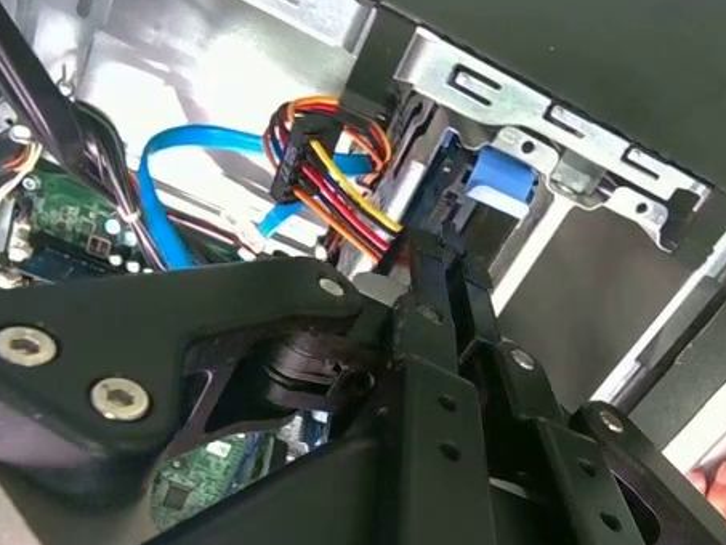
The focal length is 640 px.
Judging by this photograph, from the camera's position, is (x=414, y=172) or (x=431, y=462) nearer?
(x=431, y=462)

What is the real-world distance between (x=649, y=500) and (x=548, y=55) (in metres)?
0.09

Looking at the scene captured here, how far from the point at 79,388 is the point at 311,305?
0.04 meters

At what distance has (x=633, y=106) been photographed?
0.14 meters

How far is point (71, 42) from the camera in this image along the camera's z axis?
24.9 cm

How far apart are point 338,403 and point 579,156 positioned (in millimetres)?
94

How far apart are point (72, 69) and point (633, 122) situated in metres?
0.21

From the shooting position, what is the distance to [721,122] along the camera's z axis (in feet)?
0.46

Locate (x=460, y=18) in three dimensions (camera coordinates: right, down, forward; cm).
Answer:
(2.1, -5.3, 13.5)

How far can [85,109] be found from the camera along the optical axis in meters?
0.25

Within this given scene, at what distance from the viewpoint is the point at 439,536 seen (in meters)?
0.07

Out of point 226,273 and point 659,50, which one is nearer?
point 226,273

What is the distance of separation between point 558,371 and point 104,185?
0.634 feet

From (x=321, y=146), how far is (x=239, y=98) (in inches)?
6.12

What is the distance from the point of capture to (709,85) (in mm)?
138

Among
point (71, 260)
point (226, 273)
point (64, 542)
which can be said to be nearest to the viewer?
point (64, 542)

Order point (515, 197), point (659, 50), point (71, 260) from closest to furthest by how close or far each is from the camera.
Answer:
point (659, 50) < point (515, 197) < point (71, 260)

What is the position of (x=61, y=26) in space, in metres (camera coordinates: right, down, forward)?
(-0.112, -0.091, 0.246)

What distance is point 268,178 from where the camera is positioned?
33.4 centimetres

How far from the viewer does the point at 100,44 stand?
1.009 ft

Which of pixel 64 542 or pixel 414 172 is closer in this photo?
pixel 64 542

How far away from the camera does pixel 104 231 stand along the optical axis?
0.33m

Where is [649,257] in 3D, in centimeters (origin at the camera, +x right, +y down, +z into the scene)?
(9.8, -0.5, 21.3)
